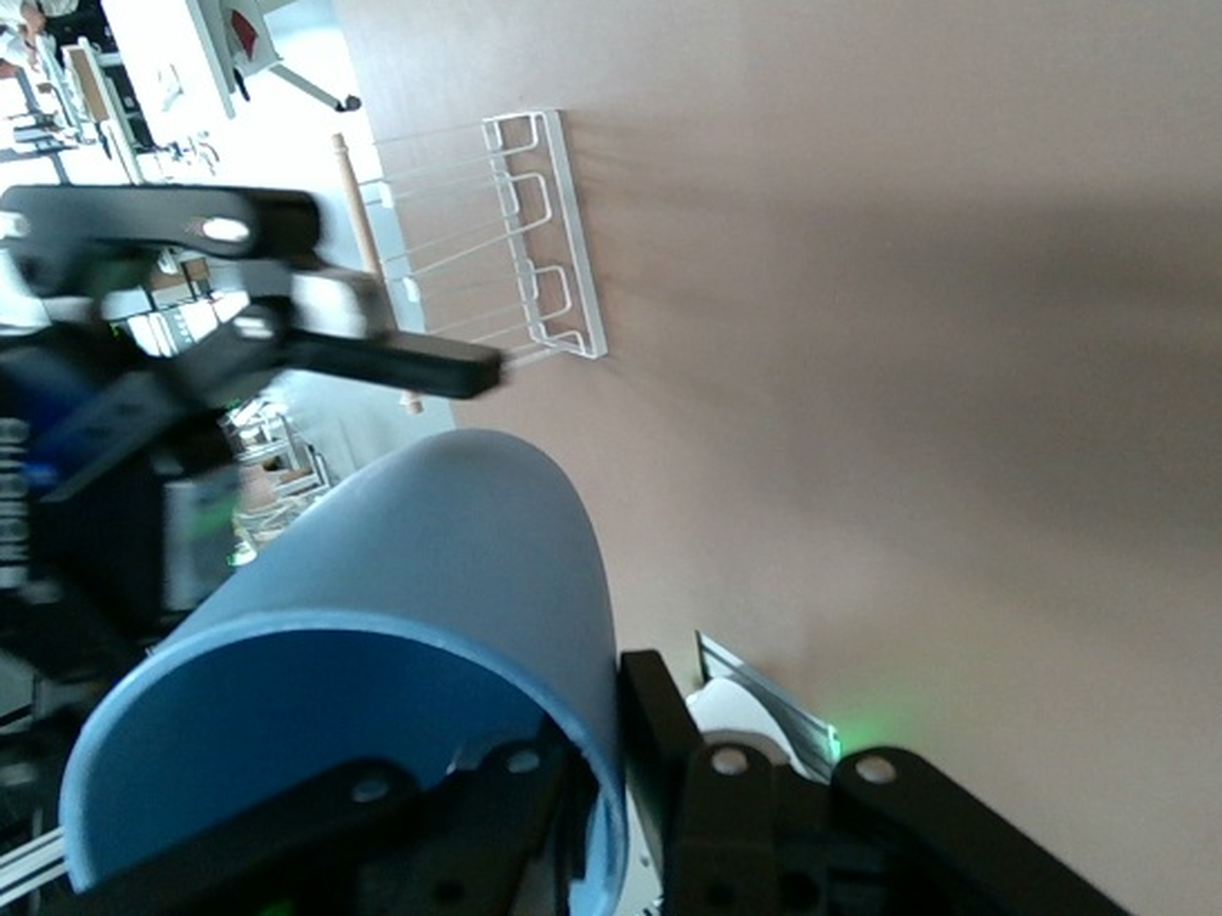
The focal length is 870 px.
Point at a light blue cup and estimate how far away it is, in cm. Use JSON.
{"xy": [427, 615], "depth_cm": 11.7}
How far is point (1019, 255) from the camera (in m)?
0.429
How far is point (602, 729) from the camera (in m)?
0.126
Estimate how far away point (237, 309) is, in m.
0.210
